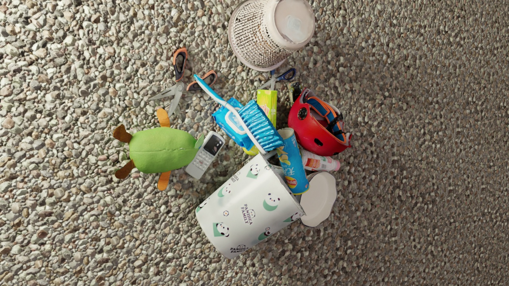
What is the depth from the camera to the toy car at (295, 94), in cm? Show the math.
Edge pixels: (290, 82), (293, 104)
Actual size across the view: about 7.3 cm
Apparent size = sqrt((293 - 290)^2 + (104 - 82)^2) = 22 px
Focal length: about 360 px
Depth = focal length * actual size / apparent size = 360 * 7.3 / 22 = 119.5 cm
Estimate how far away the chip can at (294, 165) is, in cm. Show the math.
Edge pixels: (281, 128), (301, 194)
Actual size across the view: about 21.5 cm
Apparent size = sqrt((301 - 281)^2 + (194 - 128)^2) = 69 px
Depth = focal length * actual size / apparent size = 360 * 21.5 / 69 = 112.2 cm
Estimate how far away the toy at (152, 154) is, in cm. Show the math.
Edge pixels: (113, 135), (203, 136)
Actual size across the view: about 24.8 cm
Apparent size = sqrt((203 - 113)^2 + (136 - 135)^2) = 90 px
Depth = focal length * actual size / apparent size = 360 * 24.8 / 90 = 99.2 cm
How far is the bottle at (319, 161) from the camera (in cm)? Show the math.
Edge pixels: (301, 155), (340, 166)
Actual size across the view: about 14.4 cm
Apparent size = sqrt((340 - 301)^2 + (166 - 155)^2) = 41 px
Depth = focal length * actual size / apparent size = 360 * 14.4 / 41 = 126.4 cm
